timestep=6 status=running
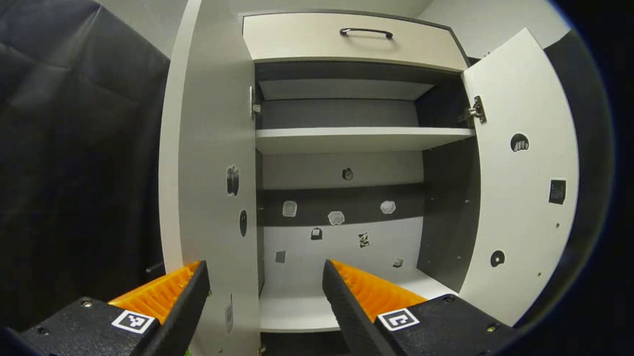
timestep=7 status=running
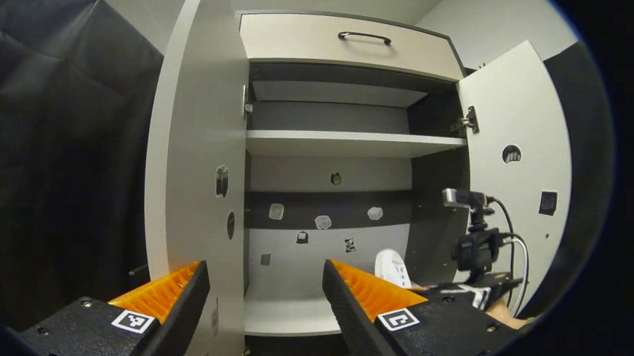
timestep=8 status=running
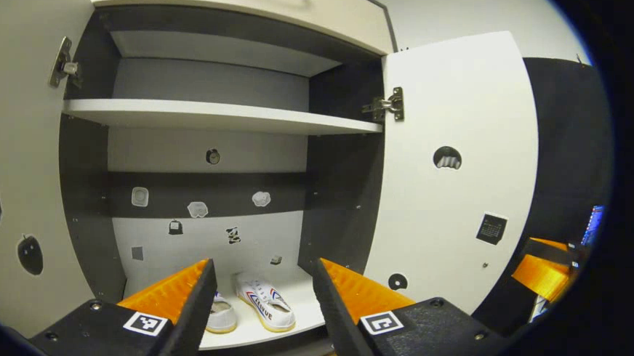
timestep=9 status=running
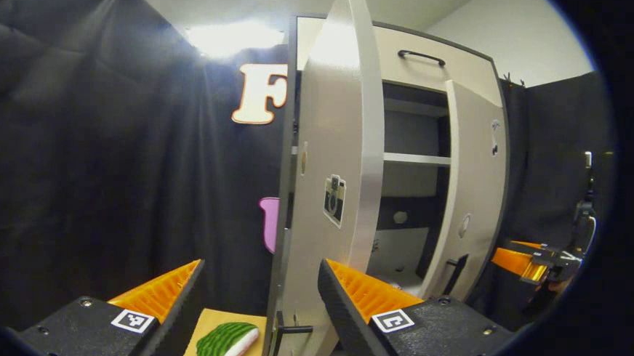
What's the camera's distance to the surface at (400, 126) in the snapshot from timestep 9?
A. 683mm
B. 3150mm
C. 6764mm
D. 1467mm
A. 683mm
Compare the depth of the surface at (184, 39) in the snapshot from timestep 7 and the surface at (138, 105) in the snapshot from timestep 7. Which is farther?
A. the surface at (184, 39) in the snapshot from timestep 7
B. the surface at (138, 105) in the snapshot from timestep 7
B. the surface at (138, 105) in the snapshot from timestep 7
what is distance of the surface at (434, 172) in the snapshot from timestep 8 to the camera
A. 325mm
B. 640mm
A. 325mm
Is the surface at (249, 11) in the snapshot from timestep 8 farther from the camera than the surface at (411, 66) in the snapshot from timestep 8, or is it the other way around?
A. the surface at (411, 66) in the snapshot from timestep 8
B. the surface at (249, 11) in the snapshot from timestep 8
A. the surface at (411, 66) in the snapshot from timestep 8
